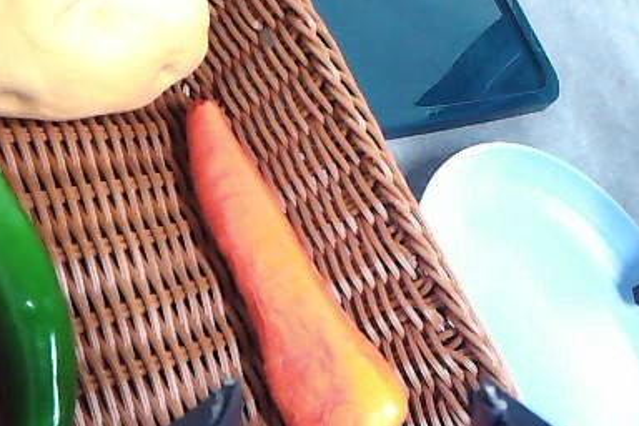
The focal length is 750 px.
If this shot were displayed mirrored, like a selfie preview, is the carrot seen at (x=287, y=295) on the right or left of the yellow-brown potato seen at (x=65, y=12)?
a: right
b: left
b
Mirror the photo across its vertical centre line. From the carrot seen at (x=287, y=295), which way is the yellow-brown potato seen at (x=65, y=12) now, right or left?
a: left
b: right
b
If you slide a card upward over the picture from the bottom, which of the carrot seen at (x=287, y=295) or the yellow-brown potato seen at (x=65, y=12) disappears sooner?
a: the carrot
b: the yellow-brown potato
a
